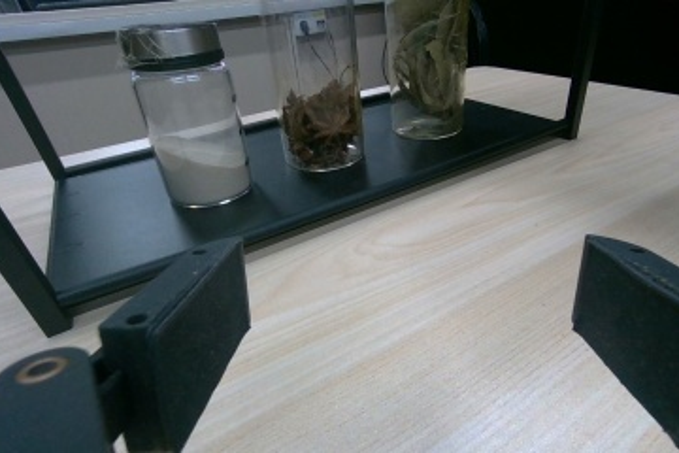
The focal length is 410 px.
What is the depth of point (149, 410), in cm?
6.5
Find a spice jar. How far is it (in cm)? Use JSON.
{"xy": [172, 51], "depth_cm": 22.3}
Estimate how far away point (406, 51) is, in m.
0.33
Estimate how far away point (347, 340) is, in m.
0.18
